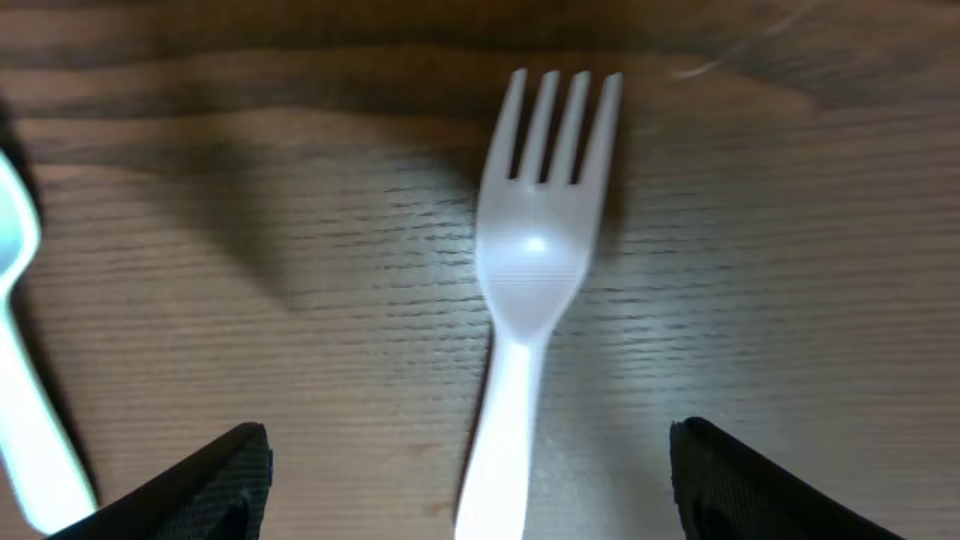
**Question:** How far in front of the tool tip does the fork located at (x=537, y=218) sit along the gripper's pointing direction, ignoring sideways offset? (in mm) Leave out the unit.
**Answer:** 31

**Question:** What lateral offset do the fingertips have to make up to be aligned with the fork located at (x=537, y=218)? (in mm)
**Answer:** right 13

**Question:** From the hand camera, give the fork located at (x=537, y=218)'s vertical offset from the gripper centerline. (in mm)
**Answer:** up 35

